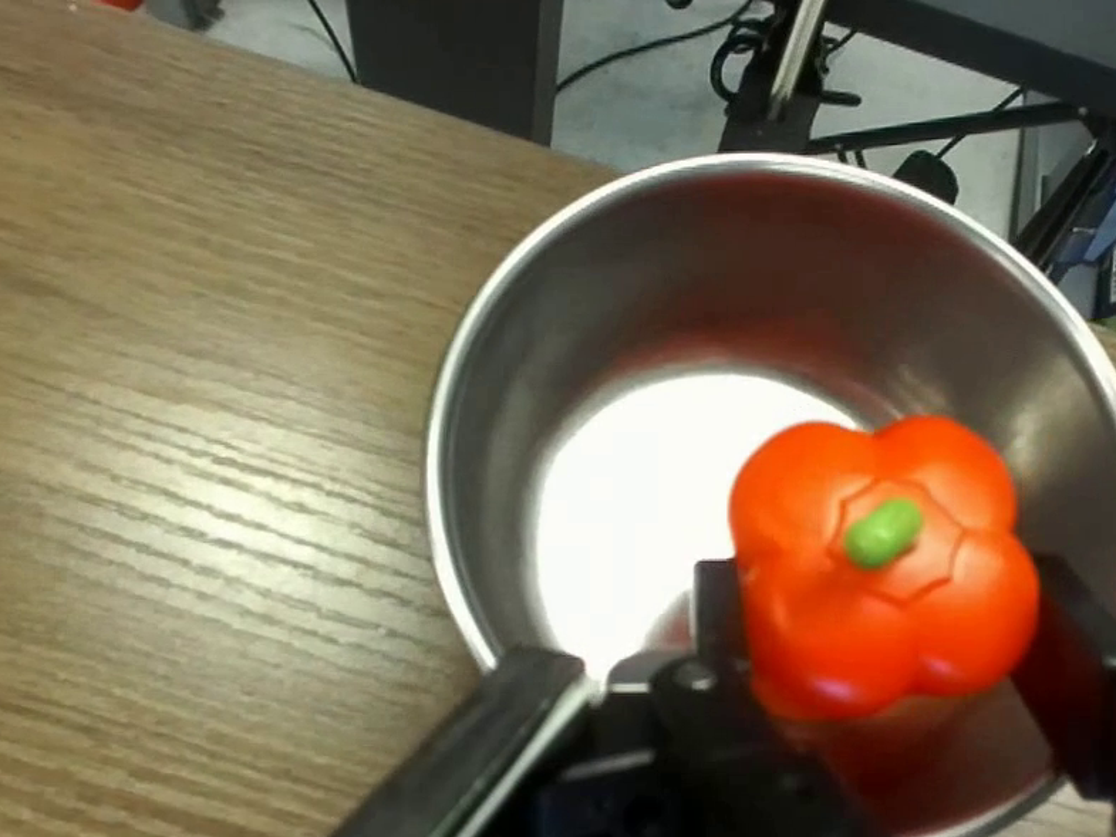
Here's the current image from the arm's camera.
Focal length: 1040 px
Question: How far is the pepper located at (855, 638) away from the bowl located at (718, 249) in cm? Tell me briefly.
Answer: Around 9.2 cm, point to point.

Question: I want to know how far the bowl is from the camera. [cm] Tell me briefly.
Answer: Around 20.4 cm.

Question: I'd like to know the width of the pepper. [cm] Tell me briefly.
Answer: About 4.3 cm.

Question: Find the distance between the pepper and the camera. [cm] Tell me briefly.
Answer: About 14.8 cm from the camera.

